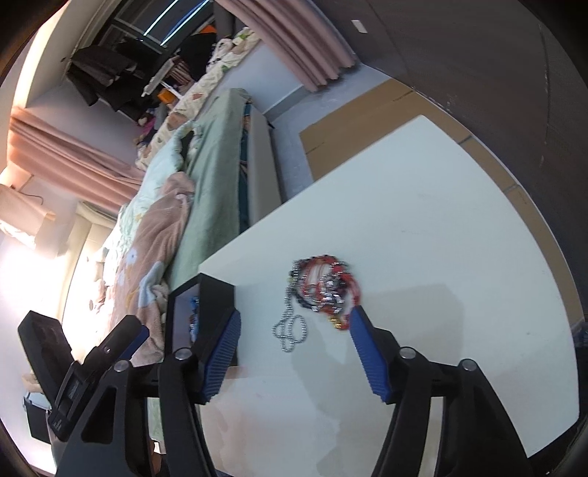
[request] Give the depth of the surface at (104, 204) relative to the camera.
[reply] 171 cm.
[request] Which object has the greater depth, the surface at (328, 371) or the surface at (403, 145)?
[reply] The surface at (403, 145).
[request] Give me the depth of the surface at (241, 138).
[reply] 91 cm.
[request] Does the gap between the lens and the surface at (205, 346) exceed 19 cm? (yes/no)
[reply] No.
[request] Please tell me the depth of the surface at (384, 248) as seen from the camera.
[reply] 20 cm.
